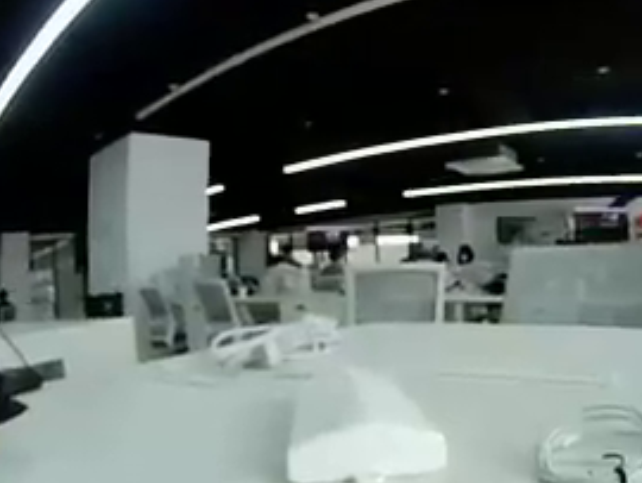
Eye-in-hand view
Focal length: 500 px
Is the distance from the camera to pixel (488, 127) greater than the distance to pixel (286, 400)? Yes.
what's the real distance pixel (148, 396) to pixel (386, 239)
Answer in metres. 4.55 m.
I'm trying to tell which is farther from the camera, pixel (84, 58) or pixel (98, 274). Pixel (98, 274).
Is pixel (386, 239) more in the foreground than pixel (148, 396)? No.
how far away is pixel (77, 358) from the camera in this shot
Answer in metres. 2.02 m.
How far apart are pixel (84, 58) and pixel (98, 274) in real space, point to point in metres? 2.19 m.
